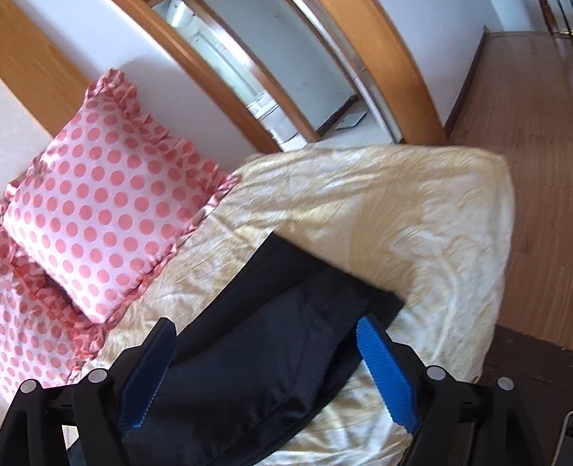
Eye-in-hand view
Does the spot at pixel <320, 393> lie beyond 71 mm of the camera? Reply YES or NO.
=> YES
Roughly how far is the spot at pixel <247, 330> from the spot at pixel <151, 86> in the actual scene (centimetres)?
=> Best guess: 66.4 cm.
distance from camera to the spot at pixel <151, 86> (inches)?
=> Roughly 22.4 in.
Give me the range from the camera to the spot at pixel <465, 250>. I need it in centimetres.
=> Maybe 16.1 cm.
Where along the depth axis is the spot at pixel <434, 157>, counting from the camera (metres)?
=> The depth is 0.236 m.
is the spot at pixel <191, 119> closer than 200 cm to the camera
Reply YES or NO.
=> YES
